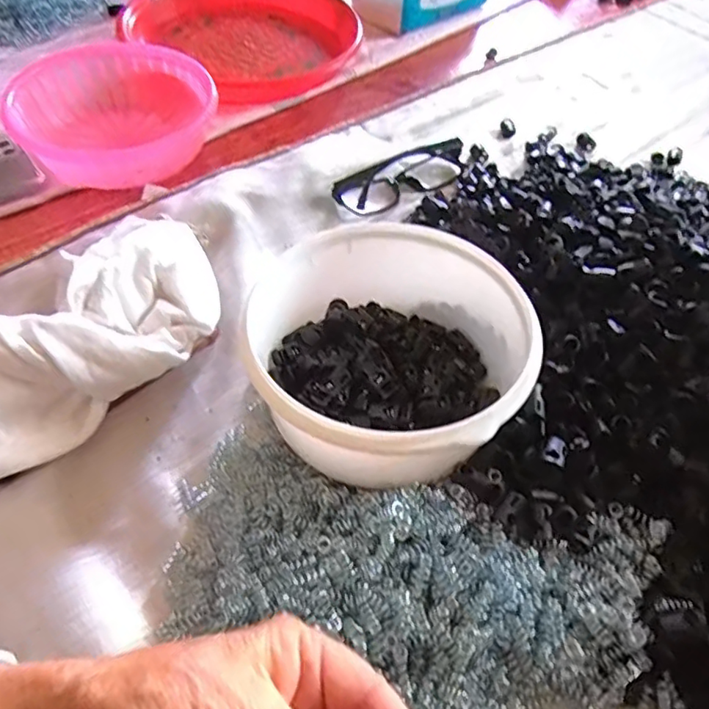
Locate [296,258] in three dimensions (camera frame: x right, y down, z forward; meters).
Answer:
(-0.036, -0.059, 0.354)

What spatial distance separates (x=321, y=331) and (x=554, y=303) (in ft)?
0.496

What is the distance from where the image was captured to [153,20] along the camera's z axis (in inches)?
28.14

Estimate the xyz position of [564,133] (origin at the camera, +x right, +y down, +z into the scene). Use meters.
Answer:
(0.213, -0.223, 0.578)

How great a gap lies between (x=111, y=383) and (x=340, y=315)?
0.147 m

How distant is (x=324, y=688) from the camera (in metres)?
0.218

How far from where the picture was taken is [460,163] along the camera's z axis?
532mm

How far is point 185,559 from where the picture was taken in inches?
12.14

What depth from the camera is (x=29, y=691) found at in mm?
201

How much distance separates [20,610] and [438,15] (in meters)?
0.739

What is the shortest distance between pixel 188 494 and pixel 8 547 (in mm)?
100

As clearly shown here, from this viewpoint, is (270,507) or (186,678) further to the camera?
(270,507)

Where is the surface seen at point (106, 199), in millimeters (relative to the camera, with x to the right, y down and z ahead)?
(-214, -134, 493)

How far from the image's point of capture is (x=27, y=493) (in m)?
0.333

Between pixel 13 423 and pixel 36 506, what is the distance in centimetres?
4.9

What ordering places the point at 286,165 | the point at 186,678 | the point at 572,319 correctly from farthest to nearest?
the point at 286,165 → the point at 572,319 → the point at 186,678

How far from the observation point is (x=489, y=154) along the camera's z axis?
55.0 cm

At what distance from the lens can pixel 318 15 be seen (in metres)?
0.706

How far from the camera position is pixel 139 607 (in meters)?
0.299

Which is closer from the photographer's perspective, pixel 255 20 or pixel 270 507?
pixel 270 507

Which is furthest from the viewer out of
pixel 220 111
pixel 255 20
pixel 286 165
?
pixel 255 20

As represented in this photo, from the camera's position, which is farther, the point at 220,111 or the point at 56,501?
the point at 220,111

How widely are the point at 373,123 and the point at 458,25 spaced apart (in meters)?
0.263
